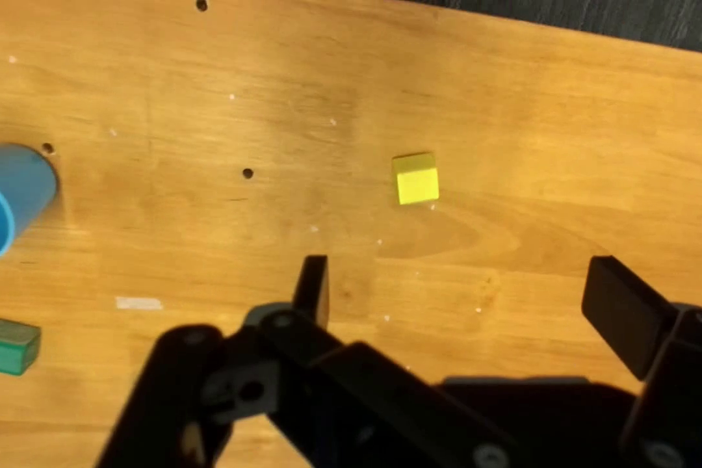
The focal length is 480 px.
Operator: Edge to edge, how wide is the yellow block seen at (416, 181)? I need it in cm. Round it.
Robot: 4
